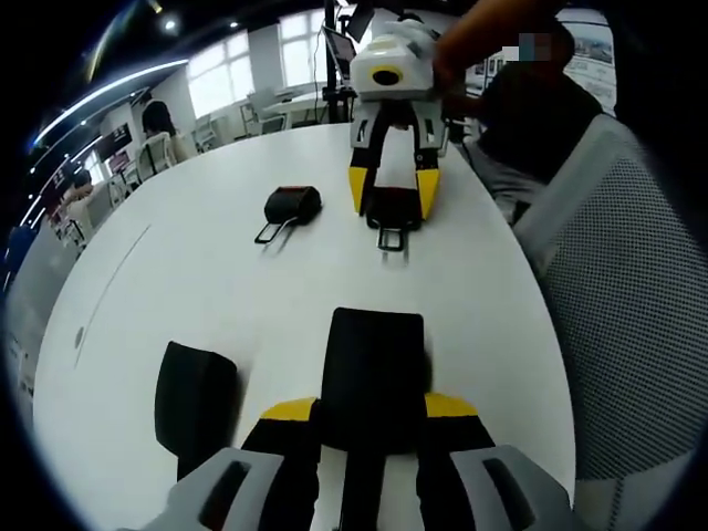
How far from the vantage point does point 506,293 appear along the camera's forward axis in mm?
164

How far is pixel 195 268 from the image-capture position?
0.195m

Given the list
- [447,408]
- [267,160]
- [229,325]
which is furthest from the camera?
[267,160]

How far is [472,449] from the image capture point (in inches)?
2.23

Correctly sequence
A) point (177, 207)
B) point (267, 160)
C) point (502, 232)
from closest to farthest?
point (502, 232) < point (177, 207) < point (267, 160)

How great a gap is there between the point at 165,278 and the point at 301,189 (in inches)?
7.22

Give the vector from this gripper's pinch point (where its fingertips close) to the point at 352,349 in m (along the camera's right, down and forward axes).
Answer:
(-0.009, -0.027, -0.010)

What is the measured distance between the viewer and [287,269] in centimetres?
18.7

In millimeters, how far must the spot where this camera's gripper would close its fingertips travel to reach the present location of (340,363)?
29

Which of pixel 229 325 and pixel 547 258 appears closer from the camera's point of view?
pixel 229 325

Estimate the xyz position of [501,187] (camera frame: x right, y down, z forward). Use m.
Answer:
(0.445, -0.309, 0.622)

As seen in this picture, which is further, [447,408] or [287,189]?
[287,189]

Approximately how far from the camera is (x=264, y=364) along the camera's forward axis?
0.135m

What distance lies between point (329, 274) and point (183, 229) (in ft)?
0.802

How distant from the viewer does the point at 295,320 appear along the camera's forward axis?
15.6 centimetres

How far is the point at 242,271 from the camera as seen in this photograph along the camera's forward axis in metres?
0.188

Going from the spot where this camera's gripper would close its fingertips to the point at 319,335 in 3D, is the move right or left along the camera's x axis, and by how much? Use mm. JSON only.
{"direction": "left", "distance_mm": 33}

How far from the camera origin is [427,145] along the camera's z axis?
0.638 feet

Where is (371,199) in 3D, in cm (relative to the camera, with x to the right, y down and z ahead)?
(0.6, -8.1, 21.8)

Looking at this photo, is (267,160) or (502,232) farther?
(267,160)

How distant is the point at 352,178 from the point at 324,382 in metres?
0.195

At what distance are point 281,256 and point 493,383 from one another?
193 mm

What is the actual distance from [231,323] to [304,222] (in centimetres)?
12.3

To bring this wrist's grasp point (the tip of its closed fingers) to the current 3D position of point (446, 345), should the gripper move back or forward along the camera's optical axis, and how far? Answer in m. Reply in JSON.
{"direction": "forward", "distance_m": 0.025}

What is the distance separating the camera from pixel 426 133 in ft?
0.628

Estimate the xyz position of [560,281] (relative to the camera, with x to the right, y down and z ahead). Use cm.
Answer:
(19.1, -0.1, 17.0)

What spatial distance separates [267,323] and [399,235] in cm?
13.4
